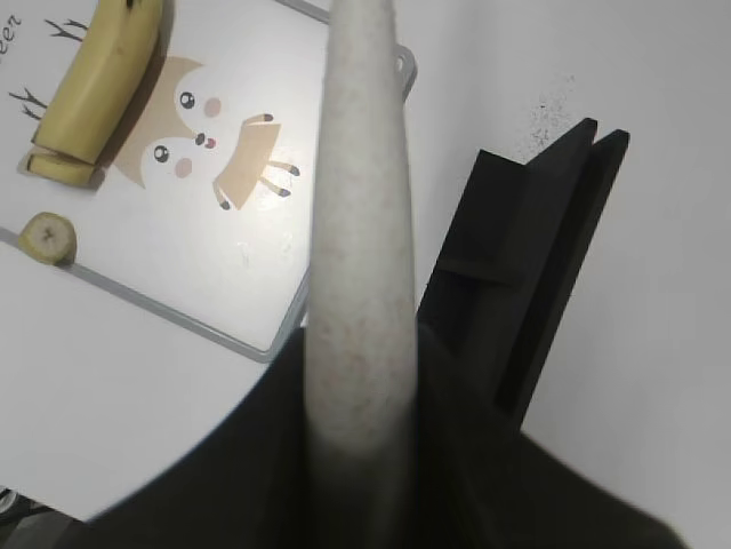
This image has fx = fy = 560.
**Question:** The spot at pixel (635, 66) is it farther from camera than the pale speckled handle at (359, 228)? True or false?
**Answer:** true

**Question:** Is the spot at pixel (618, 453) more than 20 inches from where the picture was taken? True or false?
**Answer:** false

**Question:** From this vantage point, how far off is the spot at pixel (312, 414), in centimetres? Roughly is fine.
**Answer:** 9 centimetres

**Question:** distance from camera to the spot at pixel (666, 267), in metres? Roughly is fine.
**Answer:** 0.36 metres

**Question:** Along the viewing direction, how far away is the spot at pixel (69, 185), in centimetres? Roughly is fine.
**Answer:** 37 centimetres

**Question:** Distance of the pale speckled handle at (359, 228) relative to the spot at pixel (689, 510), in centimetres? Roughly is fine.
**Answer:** 38 centimetres

